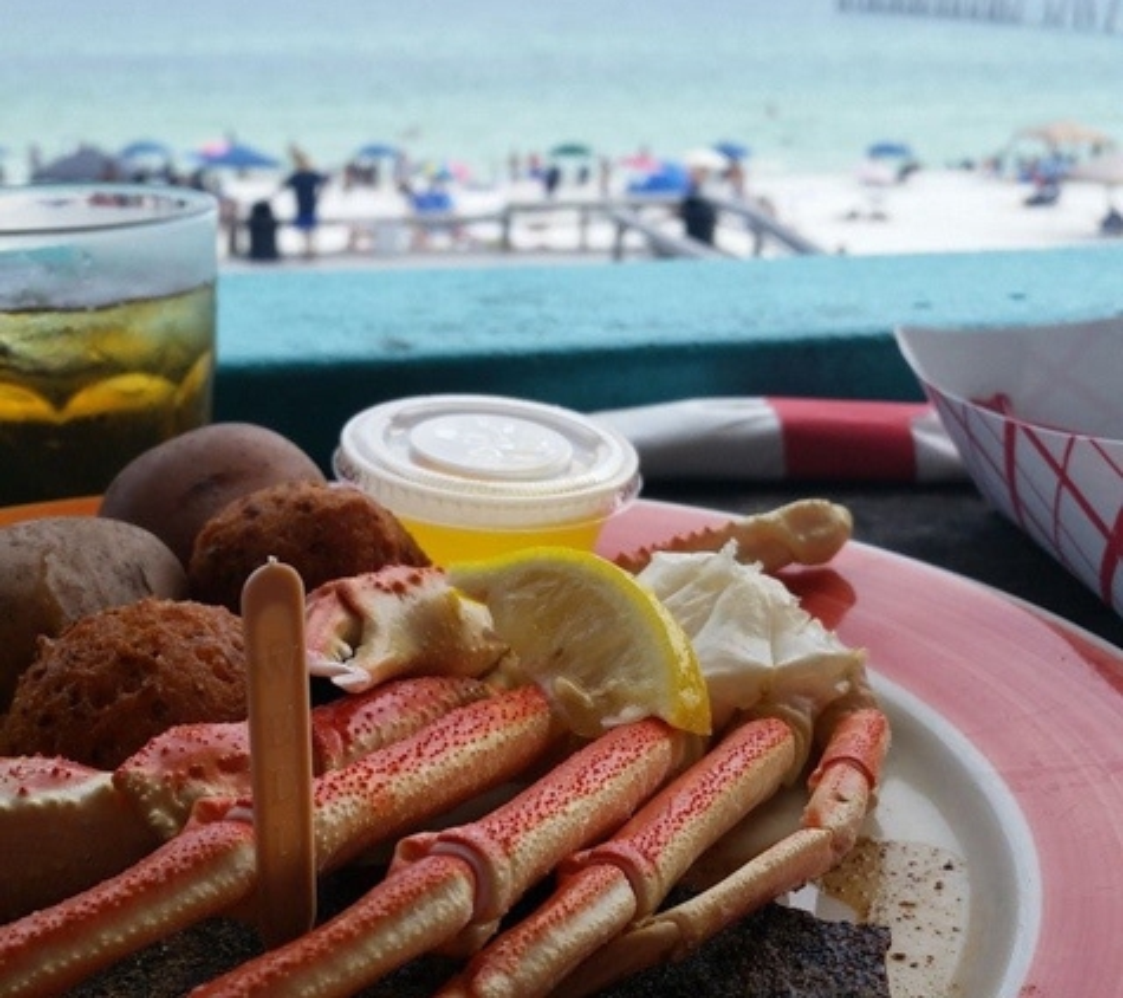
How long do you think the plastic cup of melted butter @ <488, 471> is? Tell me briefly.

7 centimeters, roughly.

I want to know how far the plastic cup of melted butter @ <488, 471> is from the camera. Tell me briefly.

About 47 centimeters from the camera.

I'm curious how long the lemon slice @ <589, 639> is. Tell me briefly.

Estimated 6 centimeters.

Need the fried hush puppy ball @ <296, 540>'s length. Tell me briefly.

I'd say 4 centimeters.

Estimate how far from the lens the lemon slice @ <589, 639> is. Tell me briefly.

Looks like 41 centimeters.

